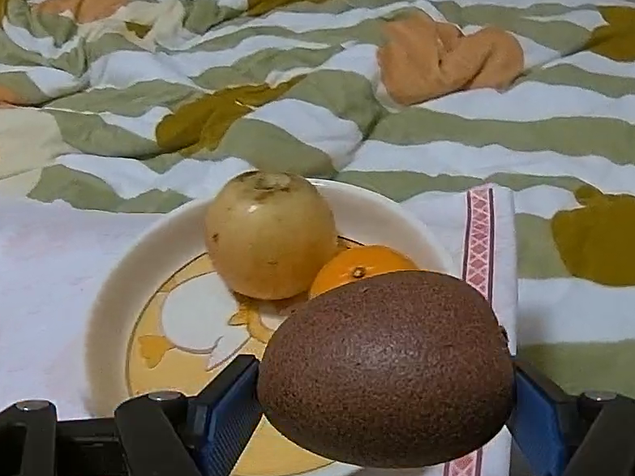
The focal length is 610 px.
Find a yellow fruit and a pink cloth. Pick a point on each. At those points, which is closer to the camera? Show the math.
Yellow fruit: at (272, 233), depth ≈ 30.4 cm
Pink cloth: at (45, 276), depth ≈ 36.6 cm
Comparison: 30.4 < 36.6
Closer: yellow fruit
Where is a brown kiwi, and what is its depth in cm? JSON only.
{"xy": [386, 367], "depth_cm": 11.6}
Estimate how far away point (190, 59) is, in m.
0.960
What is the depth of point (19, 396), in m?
0.297
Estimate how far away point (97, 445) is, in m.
0.086
